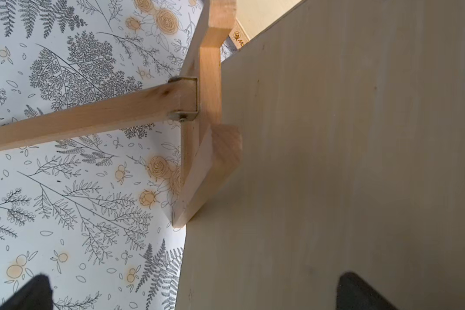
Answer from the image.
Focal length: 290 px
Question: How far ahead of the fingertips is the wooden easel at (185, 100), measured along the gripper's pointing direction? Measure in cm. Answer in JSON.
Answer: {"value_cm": 10.3}

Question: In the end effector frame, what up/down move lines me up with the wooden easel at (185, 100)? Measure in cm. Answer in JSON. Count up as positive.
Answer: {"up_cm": 1.7}

